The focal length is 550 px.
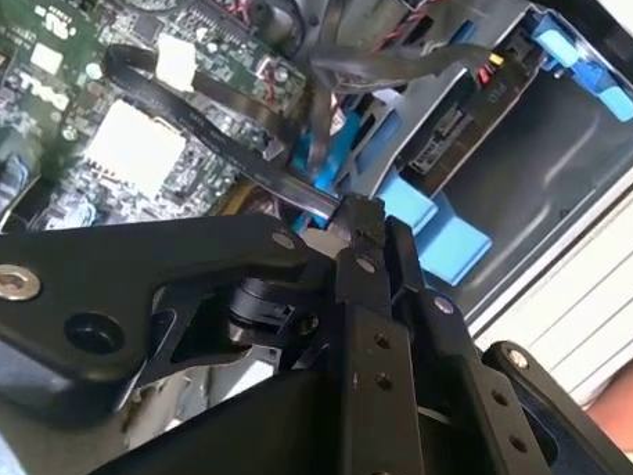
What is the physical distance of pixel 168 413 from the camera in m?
0.300

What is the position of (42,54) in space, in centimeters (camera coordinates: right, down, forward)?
(-14.7, -9.8, 30.6)

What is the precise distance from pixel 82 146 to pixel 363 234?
0.253 m

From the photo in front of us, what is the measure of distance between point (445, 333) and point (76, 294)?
7.0 cm

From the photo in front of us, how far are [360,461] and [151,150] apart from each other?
29.2 cm

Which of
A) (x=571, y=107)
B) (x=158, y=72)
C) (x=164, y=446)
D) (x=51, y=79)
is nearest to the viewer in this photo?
(x=164, y=446)

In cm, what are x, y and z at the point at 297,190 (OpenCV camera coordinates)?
(-0.5, -1.3, 15.5)

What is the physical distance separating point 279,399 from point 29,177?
307 millimetres

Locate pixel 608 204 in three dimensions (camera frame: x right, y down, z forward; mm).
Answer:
(111, -13, 200)

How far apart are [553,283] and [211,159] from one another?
0.919ft

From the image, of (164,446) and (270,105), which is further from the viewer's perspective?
(270,105)

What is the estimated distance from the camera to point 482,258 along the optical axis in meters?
0.244

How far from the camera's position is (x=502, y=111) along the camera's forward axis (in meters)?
0.197

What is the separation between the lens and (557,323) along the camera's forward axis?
1.471 ft

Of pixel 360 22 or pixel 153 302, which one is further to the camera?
pixel 360 22

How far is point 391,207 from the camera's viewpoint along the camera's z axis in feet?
0.686

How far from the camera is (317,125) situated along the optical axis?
8.79 inches

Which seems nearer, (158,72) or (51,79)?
(158,72)

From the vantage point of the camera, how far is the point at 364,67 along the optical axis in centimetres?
14.3

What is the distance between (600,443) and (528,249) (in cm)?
13.6

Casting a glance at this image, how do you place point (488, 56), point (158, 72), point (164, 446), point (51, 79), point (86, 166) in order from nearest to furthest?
point (164, 446) → point (488, 56) → point (158, 72) → point (51, 79) → point (86, 166)

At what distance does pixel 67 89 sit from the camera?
1.034ft

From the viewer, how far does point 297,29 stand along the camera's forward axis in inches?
11.96
